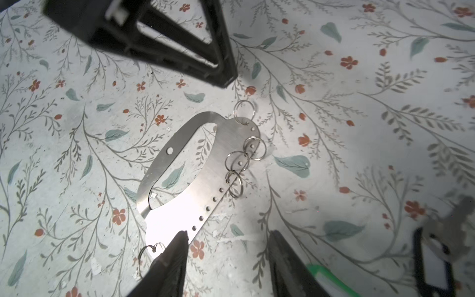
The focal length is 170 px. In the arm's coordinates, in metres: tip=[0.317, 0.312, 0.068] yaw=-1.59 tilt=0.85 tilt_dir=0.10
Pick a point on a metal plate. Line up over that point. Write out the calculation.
Metal plate: pixel (185, 212)
Where the gripper would land: (236, 229)
Error right in the image ≈ -0.047 m
Error up in the image ≈ 0.014 m
Image right, in the arm's axes = (cos(yaw), sin(yaw)) = (cos(-1.59), sin(-1.59)) = (-0.019, -1.000)
Image up, in the arm's axes = (-sin(yaw), cos(yaw)) = (1.000, -0.019)
Move = error right * image right + error up * image up = -0.047 * (-0.019, -1.000) + 0.014 * (1.000, -0.019) = (0.015, 0.047) m
Goal = tip + move = (0.317, 0.312) + (0.015, 0.047) = (0.332, 0.359) m
Distance to move = sqrt(0.015^2 + 0.047^2) = 0.049 m
Lined up before the move (within 0.02 m)? 0.049 >= 0.02, so no
